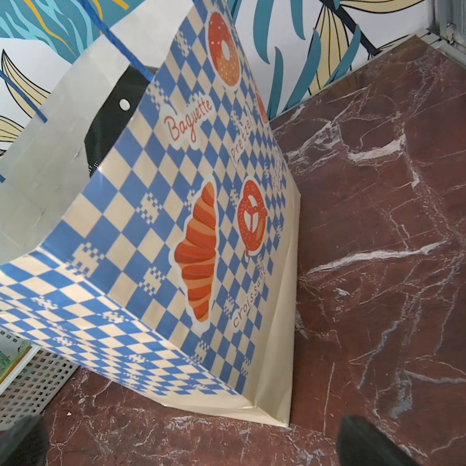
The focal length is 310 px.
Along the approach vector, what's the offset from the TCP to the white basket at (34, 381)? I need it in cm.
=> Around 26.2 cm to go.
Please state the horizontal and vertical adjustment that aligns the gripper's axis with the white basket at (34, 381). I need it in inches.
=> The gripper should go 9.0 in to the left and 10.5 in down.
